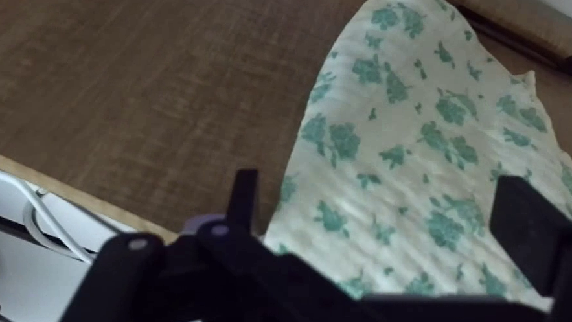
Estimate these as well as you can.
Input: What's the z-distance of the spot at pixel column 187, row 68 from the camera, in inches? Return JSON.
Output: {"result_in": 8.4}
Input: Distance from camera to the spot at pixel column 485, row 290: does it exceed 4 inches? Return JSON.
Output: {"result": true}
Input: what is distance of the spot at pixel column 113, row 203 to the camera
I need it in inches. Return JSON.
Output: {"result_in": 6.6}
